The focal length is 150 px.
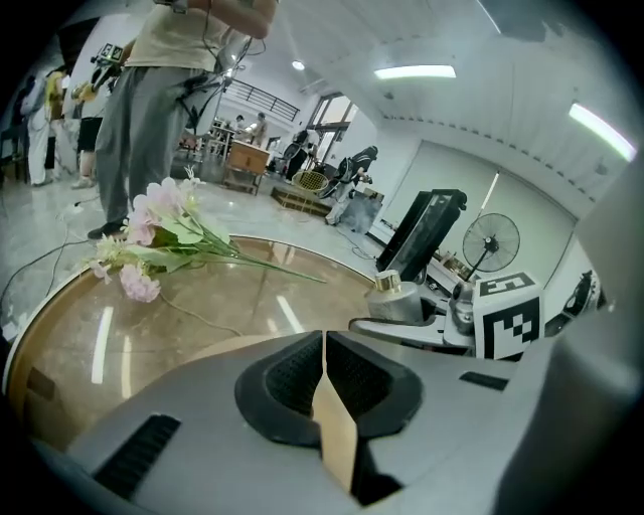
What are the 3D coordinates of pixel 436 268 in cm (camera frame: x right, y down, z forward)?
(198.0, 20.9, 230.5)

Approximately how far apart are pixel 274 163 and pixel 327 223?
543.3 centimetres

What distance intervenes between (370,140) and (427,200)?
10.299 feet

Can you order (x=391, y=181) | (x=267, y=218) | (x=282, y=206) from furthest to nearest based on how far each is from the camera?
(x=391, y=181), (x=282, y=206), (x=267, y=218)

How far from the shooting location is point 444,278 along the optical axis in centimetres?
219.1

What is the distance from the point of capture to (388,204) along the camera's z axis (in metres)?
3.097

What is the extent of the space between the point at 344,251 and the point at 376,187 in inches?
90.78

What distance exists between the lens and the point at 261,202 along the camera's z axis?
211.7cm

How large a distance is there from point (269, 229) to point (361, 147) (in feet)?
11.875

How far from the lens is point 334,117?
4.423m

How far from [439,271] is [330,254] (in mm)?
2094

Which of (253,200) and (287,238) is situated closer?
(287,238)

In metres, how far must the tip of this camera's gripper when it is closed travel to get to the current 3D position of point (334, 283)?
0.236

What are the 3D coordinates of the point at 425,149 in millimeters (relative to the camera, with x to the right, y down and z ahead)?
(2177, -2290, 2487)

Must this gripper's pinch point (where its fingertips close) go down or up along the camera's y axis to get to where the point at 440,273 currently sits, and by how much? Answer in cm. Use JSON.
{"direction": "down", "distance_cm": 24.0}

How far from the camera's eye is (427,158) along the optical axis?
2490 millimetres

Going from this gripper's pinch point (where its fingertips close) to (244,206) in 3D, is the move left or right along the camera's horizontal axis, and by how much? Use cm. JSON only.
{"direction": "left", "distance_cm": 97.5}

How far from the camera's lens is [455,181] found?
2.187 m

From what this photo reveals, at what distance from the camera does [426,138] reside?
234.2 centimetres

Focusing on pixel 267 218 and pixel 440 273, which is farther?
pixel 440 273

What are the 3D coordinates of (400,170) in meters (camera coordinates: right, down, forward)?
(1.674, -1.851, 2.812)

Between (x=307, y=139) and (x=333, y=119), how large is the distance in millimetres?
3052

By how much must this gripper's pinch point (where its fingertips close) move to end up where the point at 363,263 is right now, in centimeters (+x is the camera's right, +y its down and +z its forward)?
(46.6, 2.7, 162.9)

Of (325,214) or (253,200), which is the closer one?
(253,200)

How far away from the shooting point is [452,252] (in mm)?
2258

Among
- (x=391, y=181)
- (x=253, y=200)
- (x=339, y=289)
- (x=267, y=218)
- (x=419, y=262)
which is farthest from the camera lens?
(x=391, y=181)

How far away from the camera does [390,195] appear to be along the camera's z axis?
3.007 m
